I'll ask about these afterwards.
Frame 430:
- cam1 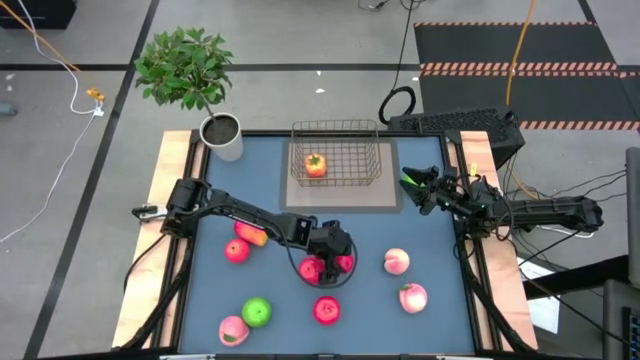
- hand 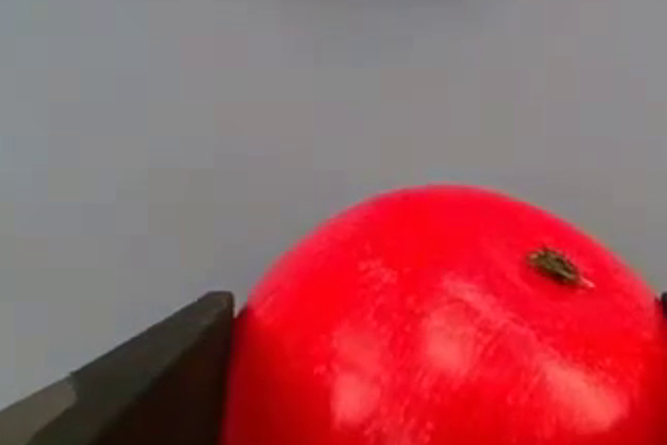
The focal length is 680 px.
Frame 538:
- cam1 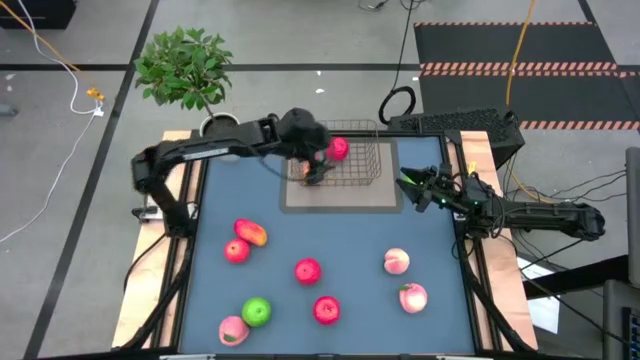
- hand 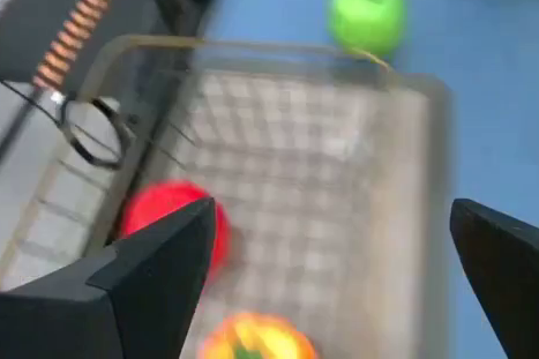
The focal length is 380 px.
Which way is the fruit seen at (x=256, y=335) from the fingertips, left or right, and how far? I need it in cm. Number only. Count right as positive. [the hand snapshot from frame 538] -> -3.8
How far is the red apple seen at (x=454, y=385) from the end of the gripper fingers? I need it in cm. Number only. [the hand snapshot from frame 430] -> 3.1
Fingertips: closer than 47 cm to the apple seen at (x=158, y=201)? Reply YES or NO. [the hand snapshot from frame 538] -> YES
